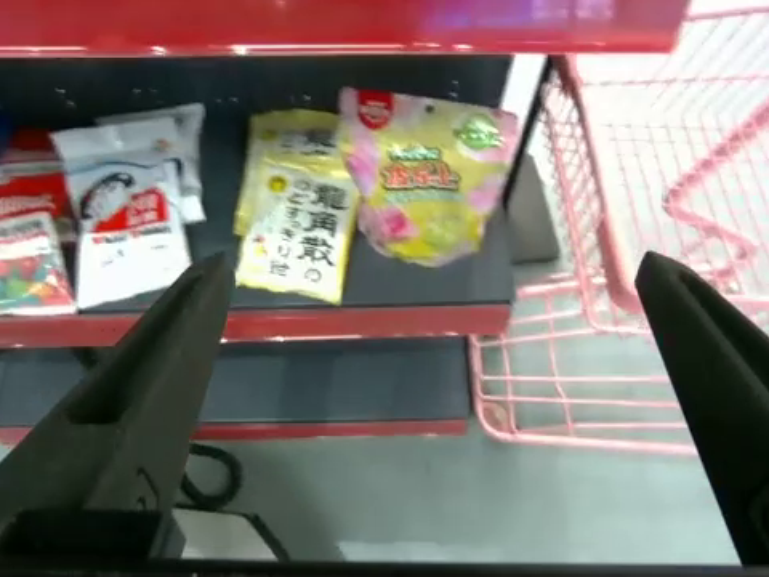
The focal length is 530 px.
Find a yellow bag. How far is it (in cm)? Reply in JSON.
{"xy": [297, 202], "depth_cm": 65.4}
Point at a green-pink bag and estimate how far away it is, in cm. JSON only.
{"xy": [426, 169], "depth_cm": 53.4}
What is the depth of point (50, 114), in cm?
72.3
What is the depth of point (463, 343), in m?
1.058
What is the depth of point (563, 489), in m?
1.043
